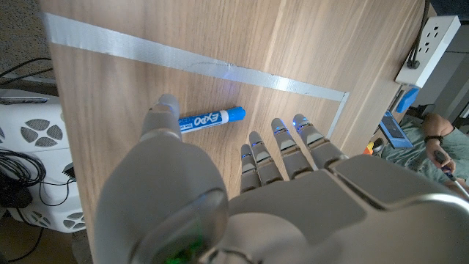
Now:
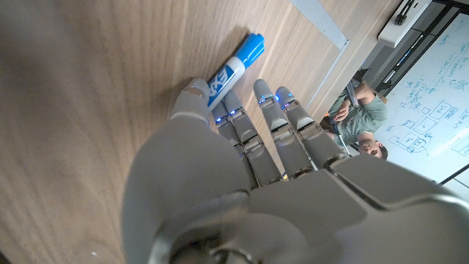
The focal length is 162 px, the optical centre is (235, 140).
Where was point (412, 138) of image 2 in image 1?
out of view
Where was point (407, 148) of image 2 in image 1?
out of view
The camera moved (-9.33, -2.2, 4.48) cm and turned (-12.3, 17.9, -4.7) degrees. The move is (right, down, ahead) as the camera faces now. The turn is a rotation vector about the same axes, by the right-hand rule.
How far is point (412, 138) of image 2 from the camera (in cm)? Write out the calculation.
In image 1: out of view, so can't triangulate
Depth ~ 159.4 cm
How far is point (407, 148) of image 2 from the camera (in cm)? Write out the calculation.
In image 1: out of view, so can't triangulate
Depth ~ 161.3 cm
